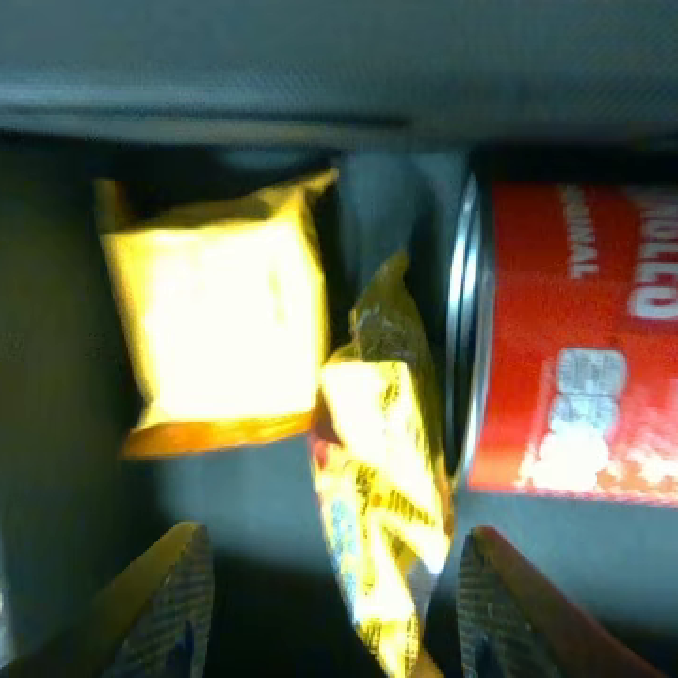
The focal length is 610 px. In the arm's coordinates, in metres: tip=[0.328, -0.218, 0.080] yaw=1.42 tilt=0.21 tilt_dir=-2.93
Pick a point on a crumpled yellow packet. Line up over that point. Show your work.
Crumpled yellow packet: at (383, 454)
Spot straight below the gripper: (342, 430)
Gap right in the image ≈ 0.010 m
Gap up in the image ≈ -0.005 m
Image right, in the arm's axes = (cos(yaw), sin(yaw)) = (cos(1.42), sin(1.42)) = (0.150, 0.989)
Image up, in the arm's axes = (-sin(yaw), cos(yaw)) = (-0.989, 0.150)
Move = gap right * image right + gap up * image up = 0.010 * (0.150, 0.989) + (-0.005) * (-0.989, 0.150) = (0.006, 0.009) m
New position = tip + move = (0.328, -0.218) + (0.006, 0.009) = (0.334, -0.209) m
Length of the move = sqrt(0.006^2 + 0.009^2) = 0.011 m
Already lined up (within 0.02 m)? 0.011 < 0.02, so yes
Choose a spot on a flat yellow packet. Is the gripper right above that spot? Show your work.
Flat yellow packet: at (219, 313)
Spot straight below the gripper: (342, 430)
Gap right in the image ≈ -0.030 m
Gap up in the image ≈ 0.025 m
Image right, in the arm's axes = (cos(yaw), sin(yaw)) = (cos(1.42), sin(1.42)) = (0.150, 0.989)
Image up, in the arm's axes = (-sin(yaw), cos(yaw)) = (-0.989, 0.150)
Move = gap right * image right + gap up * image up = -0.030 * (0.150, 0.989) + 0.025 * (-0.989, 0.150) = (-0.029, -0.026) m
New position = tip + move = (0.328, -0.218) + (-0.029, -0.026) = (0.299, -0.244) m
Length of the move = sqrt((-0.029)^2 + (-0.026)^2) = 0.039 m
Lined up (within 0.02 m)? 0.039 >= 0.02, so no
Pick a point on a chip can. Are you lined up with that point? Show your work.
Chip can: at (665, 358)
Spot straight below the gripper: (342, 430)
Gap right in the image ≈ 0.054 m
Gap up in the image ≈ 0.028 m
Image right, in the arm's axes = (cos(yaw), sin(yaw)) = (cos(1.42), sin(1.42)) = (0.150, 0.989)
Image up, in the arm's axes = (-sin(yaw), cos(yaw)) = (-0.989, 0.150)
Move = gap right * image right + gap up * image up = 0.054 * (0.150, 0.989) + 0.028 * (-0.989, 0.150) = (-0.020, 0.058) m
New position = tip + move = (0.328, -0.218) + (-0.020, 0.058) = (0.308, -0.160) m
Length of the move = sqrt((-0.020)^2 + 0.058^2) = 0.061 m
Lined up (within 0.02 m)? 0.061 >= 0.02, so no
